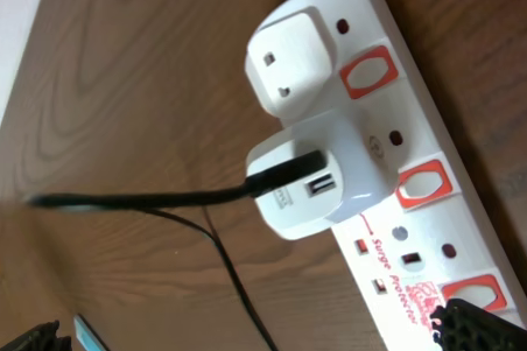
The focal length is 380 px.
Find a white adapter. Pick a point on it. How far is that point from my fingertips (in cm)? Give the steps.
Where the fingertips would meet: at (234, 342), depth ≈ 9.5 cm
White adapter: at (315, 203), depth ≈ 16.2 cm
Forward = object depth - fingertip depth = 16.2 - 9.5 = 6.7 cm
Right of the fingertips ≈ 3.4 cm
Down from the fingertips ≈ -3.5 cm
Distance = sqrt(forward^2 + right^2 + down^2) = sqrt(6.7^2 + 3.4^2 + (-3.5)^2) = 8.3 cm
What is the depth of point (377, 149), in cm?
14.9
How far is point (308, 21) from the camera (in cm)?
16.9
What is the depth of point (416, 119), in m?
0.159
